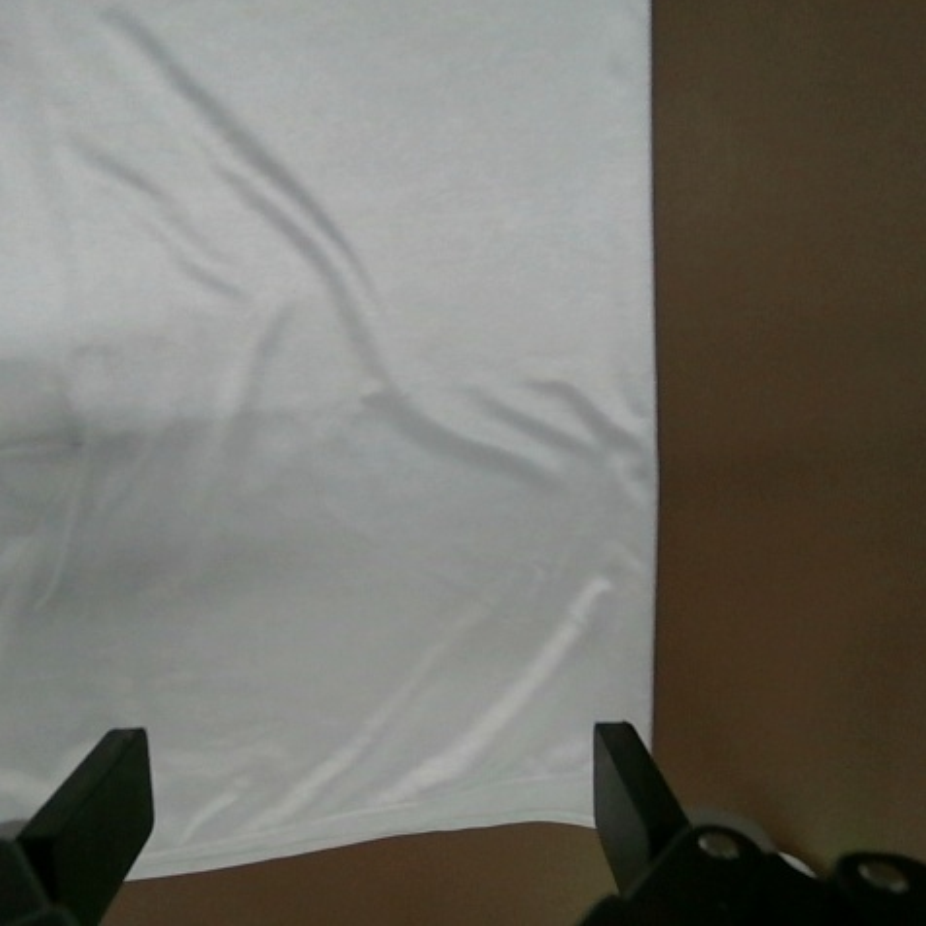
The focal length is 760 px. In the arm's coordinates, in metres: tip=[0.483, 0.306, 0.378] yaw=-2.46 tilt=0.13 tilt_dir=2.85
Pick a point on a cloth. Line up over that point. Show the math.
Cloth: at (318, 244)
Going straight down, the gripper lands at: (363, 425)
Offset right in the picture ≈ -0.027 m
Offset up in the picture ≈ 0.126 m
Picture right, in the arm's axes = (cos(yaw), sin(yaw)) = (cos(-2.46), sin(-2.46)) = (-0.777, -0.630)
Picture up, in the arm's axes = (-sin(yaw), cos(yaw)) = (0.630, -0.777)
Move = offset right × picture right + offset up × picture up = -0.027 × (-0.777, -0.630) + 0.126 × (0.630, -0.777) = (0.100, -0.081) m
Target = tip + move = (0.483, 0.306) + (0.100, -0.081) = (0.583, 0.225) m
Length of the move = √(0.100² + (-0.081)²) = 0.129 m
Already lined up (within 0.02 m)? 0.129 ≥ 0.02, so no
